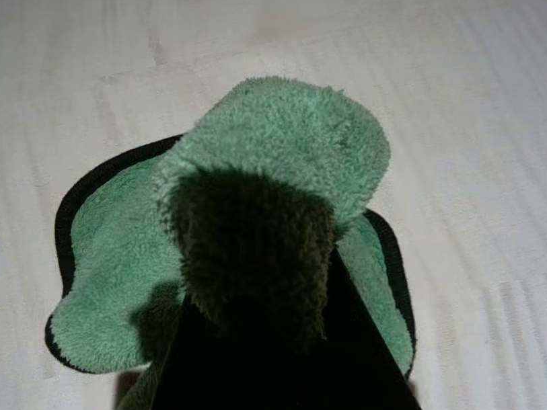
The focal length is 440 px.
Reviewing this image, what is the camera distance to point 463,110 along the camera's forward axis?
0.731ft

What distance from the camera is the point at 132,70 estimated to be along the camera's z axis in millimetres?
216

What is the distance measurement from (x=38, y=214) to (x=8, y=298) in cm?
4.0

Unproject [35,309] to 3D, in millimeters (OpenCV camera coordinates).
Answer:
(-104, 46, 178)

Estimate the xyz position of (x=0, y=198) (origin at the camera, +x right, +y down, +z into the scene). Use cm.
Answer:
(-12.8, -0.3, 19.1)

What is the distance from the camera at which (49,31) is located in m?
0.219

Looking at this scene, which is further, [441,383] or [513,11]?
[513,11]

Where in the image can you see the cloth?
(114, 258)

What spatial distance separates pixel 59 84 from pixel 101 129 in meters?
0.034

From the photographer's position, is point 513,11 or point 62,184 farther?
point 513,11

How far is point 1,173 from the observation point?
0.195 meters

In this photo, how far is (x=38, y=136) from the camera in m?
0.202

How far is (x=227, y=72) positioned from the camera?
0.719 feet

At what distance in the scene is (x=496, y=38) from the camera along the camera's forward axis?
23.6 centimetres

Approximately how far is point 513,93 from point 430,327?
4.79 inches

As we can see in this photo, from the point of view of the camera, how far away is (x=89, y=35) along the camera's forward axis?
8.64 inches

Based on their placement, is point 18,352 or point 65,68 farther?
point 65,68

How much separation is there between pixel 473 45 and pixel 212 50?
0.130 meters
